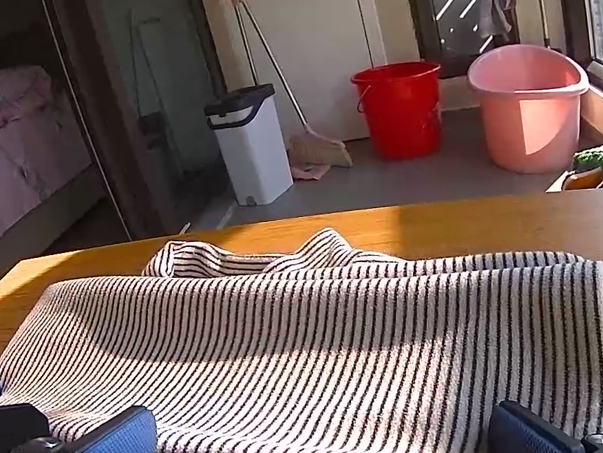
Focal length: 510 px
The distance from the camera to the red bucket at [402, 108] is 6 ft.
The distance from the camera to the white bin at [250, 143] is 5 ft.
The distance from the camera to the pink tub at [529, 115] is 5 ft.
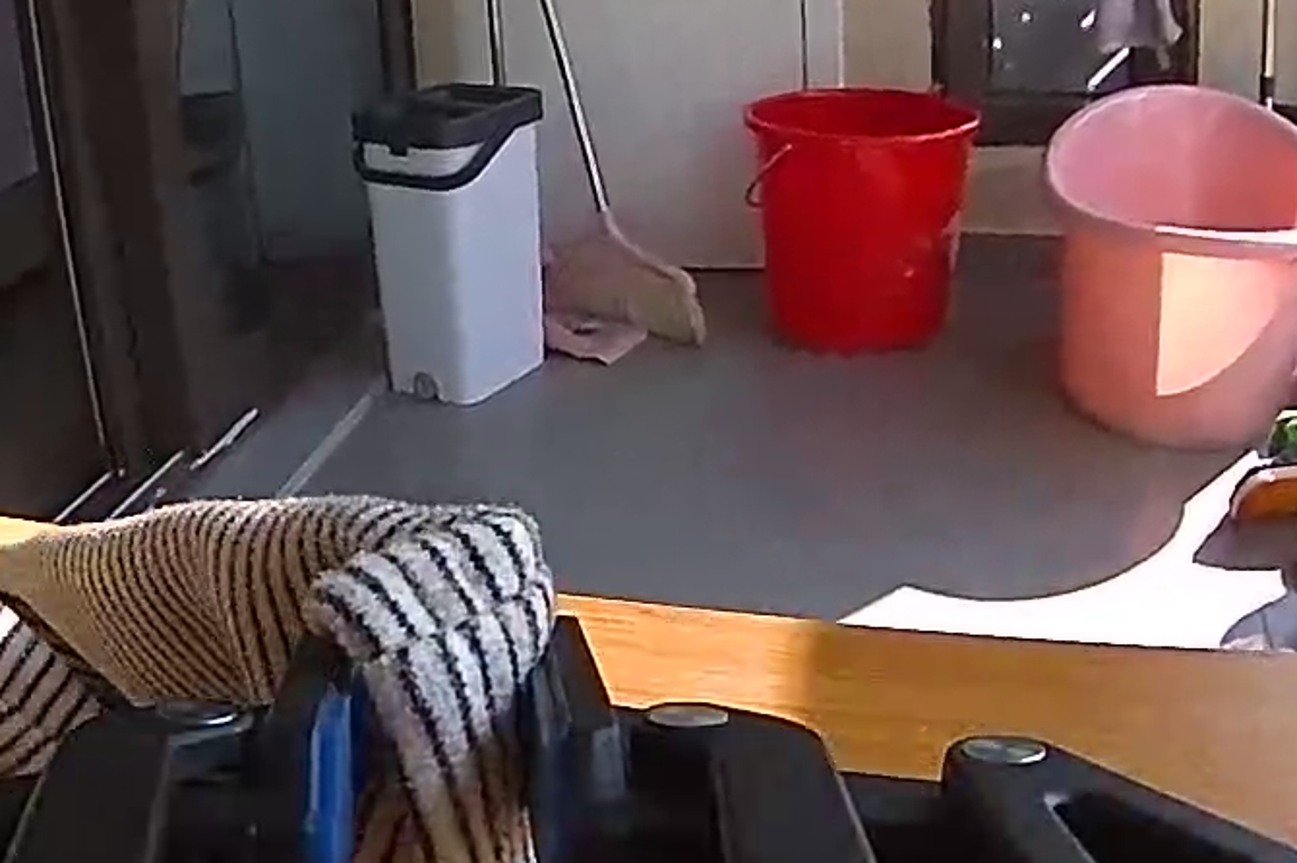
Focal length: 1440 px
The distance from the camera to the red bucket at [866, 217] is 6 ft.
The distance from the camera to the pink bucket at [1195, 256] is 5 ft.
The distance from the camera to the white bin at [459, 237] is 6 ft.
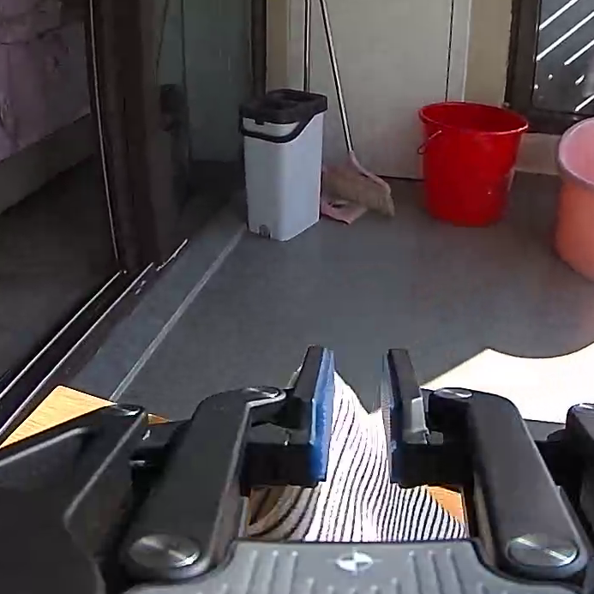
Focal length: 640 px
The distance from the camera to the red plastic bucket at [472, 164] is 6 ft.
